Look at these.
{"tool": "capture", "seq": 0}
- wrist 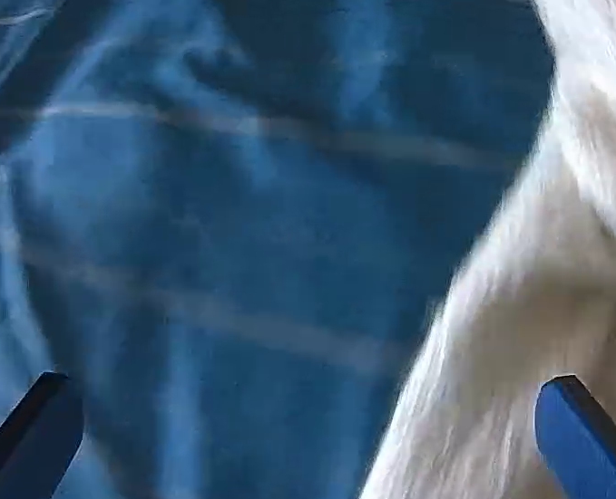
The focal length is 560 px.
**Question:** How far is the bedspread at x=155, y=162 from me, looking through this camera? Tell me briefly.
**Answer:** Close to 0.233 m.

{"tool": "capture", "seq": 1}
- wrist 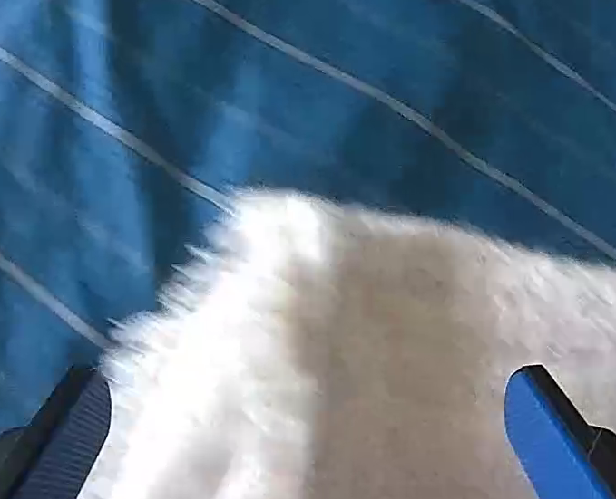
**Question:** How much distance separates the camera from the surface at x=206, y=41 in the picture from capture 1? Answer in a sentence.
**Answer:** Its depth is about 0.201 m.

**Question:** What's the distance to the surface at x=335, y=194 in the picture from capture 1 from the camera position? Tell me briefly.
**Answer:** Around 0.196 m.

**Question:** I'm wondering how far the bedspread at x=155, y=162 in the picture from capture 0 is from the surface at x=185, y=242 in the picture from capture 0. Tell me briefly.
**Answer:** Just about 0.040 m.

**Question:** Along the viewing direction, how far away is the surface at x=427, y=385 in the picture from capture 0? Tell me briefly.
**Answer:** 0.149 m, roughly.

